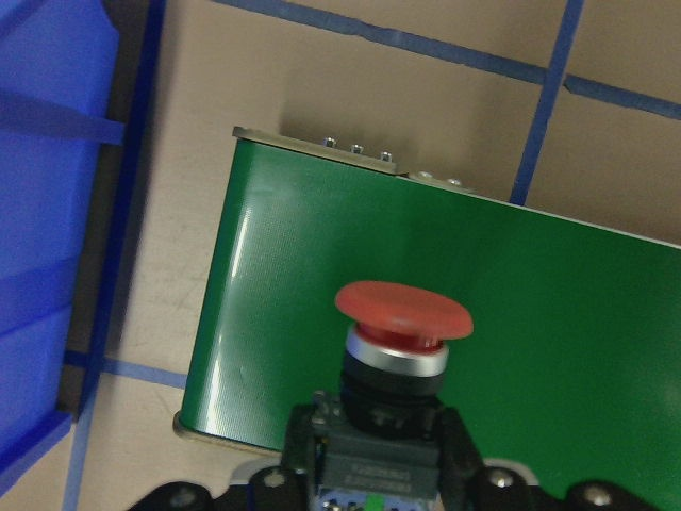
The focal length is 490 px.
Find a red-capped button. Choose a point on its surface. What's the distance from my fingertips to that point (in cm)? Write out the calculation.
Where the fingertips would meet: pixel (381, 434), depth ≈ 16.0 cm
Red-capped button: pixel (398, 316), depth ≈ 15.3 cm
Forward = object depth − fingertip depth = 15.3 − 16.0 = -0.7 cm
Right of the fingertips ≈ 0.5 cm
Down from the fingertips ≈ -3.9 cm
Distance = √(forward² + right² + down²) = √((-0.7)² + 0.5² + (-3.9)²) = 4.0 cm
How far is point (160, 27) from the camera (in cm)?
29.0
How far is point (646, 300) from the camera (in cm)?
25.1
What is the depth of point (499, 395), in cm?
25.8
